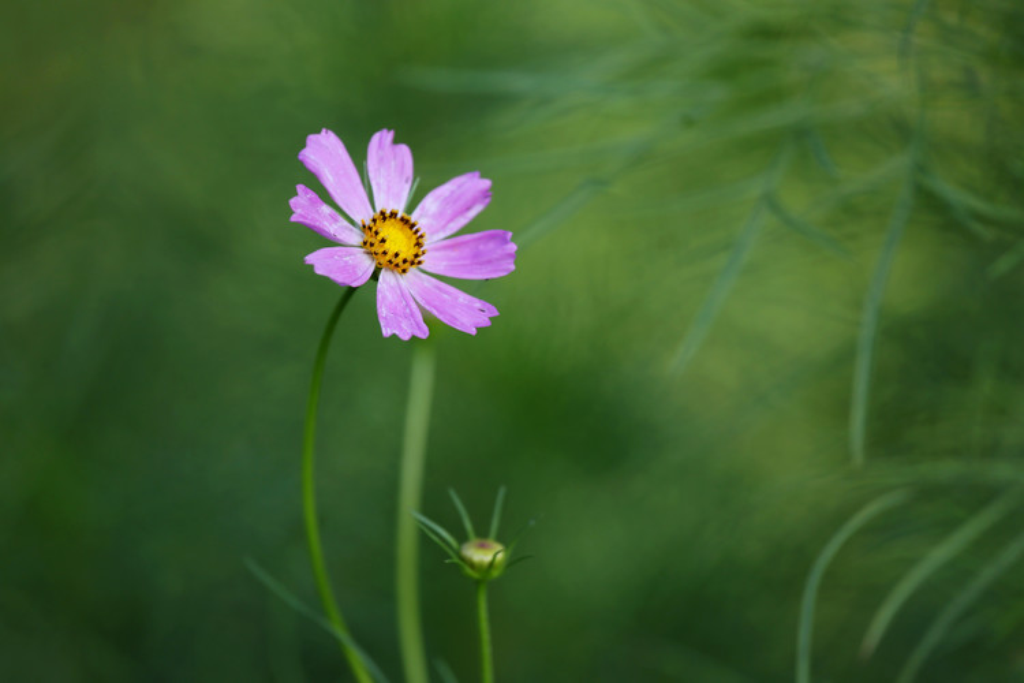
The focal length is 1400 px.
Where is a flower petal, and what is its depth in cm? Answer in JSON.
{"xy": [449, 303], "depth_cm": 34.0}
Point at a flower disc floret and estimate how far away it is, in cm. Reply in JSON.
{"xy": [395, 241], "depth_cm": 33.8}
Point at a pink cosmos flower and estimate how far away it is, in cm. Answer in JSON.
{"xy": [400, 235], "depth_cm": 34.1}
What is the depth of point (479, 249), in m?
0.353
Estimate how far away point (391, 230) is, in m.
0.342
